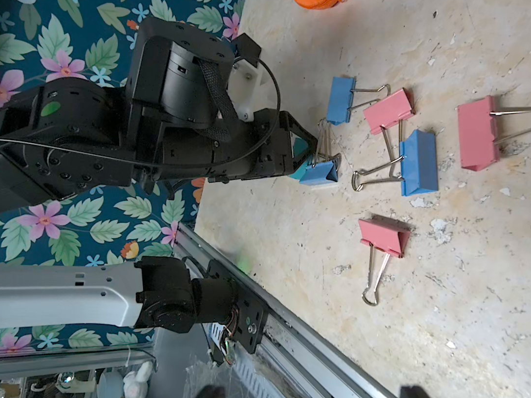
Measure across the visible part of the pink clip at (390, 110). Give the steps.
Real span ≈ 4.4 cm
Opposite edges: (369, 123), (408, 101)
Span in the image = √((408 − 369)² + (123 − 101)²) = 45 px
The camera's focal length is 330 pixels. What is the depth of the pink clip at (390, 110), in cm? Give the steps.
Depth = focal length × real span / span in the image = 330 × 4.4 / 45 = 32.3 cm
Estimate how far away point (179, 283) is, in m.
0.45
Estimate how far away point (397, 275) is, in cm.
31.0
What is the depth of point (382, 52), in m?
0.36
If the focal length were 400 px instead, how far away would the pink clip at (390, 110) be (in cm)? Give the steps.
Depth = focal length × real span / span in the image = 400 × 4.4 / 45 = 39.1 cm
